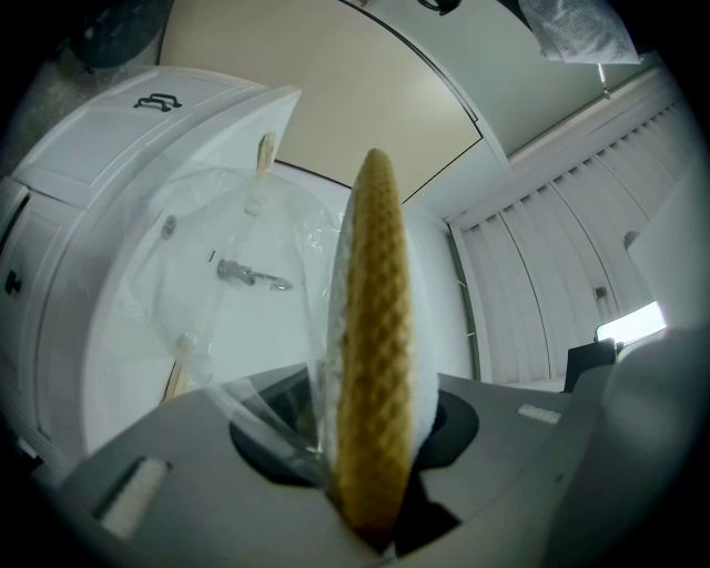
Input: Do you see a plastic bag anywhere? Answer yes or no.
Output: yes
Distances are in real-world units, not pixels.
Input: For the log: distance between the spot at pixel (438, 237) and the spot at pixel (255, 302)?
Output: 1.84 meters
